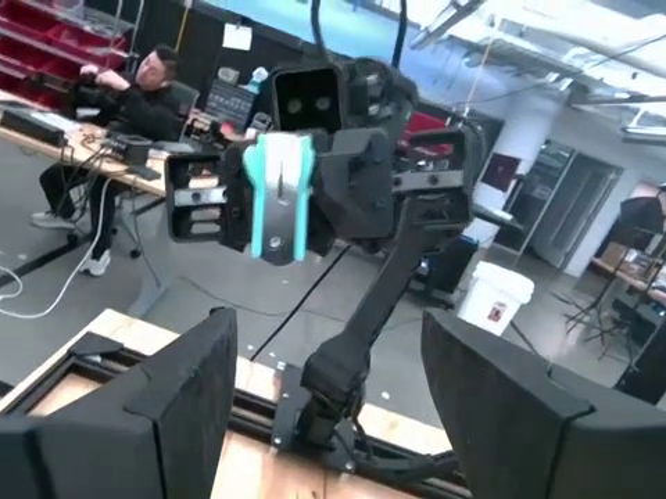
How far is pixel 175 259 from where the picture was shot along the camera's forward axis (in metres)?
3.131

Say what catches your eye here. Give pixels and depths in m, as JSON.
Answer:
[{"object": "person", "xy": [143, 89], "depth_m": 2.472}]

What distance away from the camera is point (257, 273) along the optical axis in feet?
11.324

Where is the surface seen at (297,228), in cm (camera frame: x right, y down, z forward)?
(-1.5, -0.9, 18.8)

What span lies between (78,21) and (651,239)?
6.256 meters

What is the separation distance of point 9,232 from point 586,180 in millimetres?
5266

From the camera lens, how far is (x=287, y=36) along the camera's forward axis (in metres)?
4.916

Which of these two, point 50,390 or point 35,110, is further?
point 35,110

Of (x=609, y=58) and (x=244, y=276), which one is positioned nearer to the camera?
(x=244, y=276)

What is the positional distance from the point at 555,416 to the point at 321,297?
3.426 metres

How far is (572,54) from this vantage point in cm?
462.4

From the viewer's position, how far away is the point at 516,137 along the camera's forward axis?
16.097 ft

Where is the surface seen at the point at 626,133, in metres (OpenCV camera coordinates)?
(2.984, -1.187, 4.866)

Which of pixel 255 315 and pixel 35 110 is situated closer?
pixel 35 110

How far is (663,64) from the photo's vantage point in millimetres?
4220

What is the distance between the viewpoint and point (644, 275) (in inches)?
185.36

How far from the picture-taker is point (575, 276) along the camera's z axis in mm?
5153

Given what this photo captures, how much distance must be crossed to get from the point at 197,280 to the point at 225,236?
2817 millimetres
